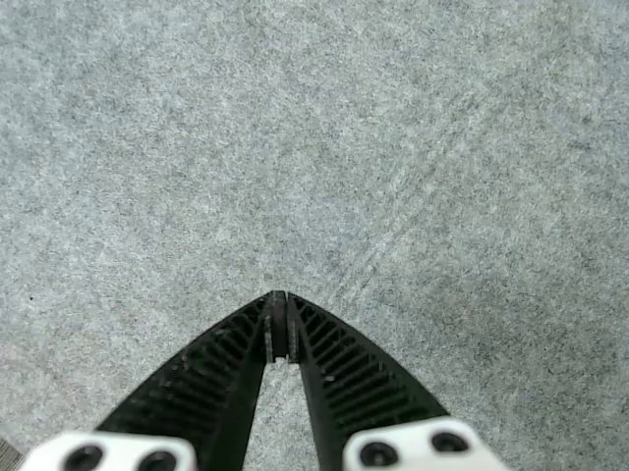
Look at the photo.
- Checking: how far is the point at x=191, y=317 from my camera right now?
- Approx. 23.4 cm
- Checking: how far is the point at x=570, y=92 from my camera right now?
- Approx. 22.4 cm
- Checking: how far is the point at x=22, y=270 from my camera right now?
- Approx. 24.0 cm
- Checking: how far is the point at x=452, y=426 from my camera right now?
- Approx. 7.8 cm
- Checking: how far is the point at x=362, y=440 from my camera right now?
- Approx. 7.4 cm
- Checking: how far is the point at x=364, y=416 from my camera right now?
- Approx. 8.5 cm
